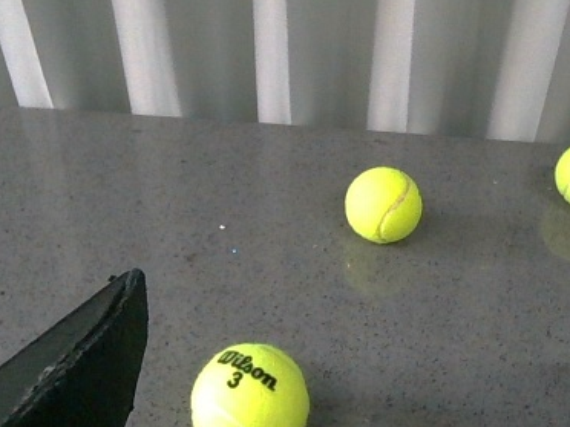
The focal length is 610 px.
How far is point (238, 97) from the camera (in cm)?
74.8
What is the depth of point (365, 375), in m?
0.418
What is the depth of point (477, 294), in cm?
49.3
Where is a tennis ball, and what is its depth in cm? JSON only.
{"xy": [248, 403], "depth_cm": 32.9}
